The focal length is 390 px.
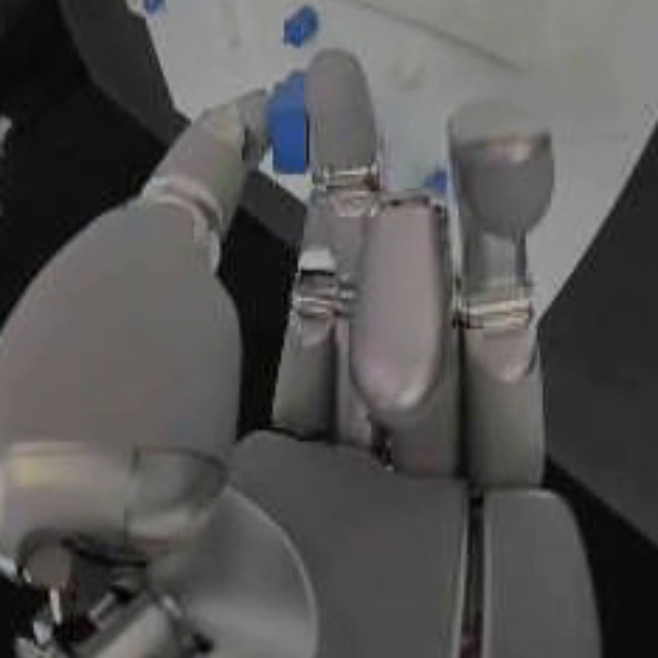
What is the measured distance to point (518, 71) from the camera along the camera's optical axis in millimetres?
134

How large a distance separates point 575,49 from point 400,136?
101 millimetres

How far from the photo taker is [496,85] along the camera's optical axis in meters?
0.144

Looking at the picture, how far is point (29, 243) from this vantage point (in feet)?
2.674

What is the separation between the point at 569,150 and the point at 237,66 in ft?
0.740

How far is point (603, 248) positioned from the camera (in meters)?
0.169

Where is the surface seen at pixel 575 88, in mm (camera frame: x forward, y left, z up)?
(124, -100, 68)

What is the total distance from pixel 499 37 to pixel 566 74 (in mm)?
30

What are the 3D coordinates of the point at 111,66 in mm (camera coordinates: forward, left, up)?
(460, 329, 312)

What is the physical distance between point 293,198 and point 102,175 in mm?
841

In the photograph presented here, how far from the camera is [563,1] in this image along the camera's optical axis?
0.105 metres

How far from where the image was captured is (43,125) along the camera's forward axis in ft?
3.293

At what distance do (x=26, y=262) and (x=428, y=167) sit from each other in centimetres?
101.8

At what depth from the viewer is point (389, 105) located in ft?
0.617

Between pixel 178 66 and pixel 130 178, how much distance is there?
680 mm

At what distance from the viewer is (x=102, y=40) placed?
41.7cm

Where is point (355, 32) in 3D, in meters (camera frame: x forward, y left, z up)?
(0.167, -0.017, 0.116)

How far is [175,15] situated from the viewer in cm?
23.0
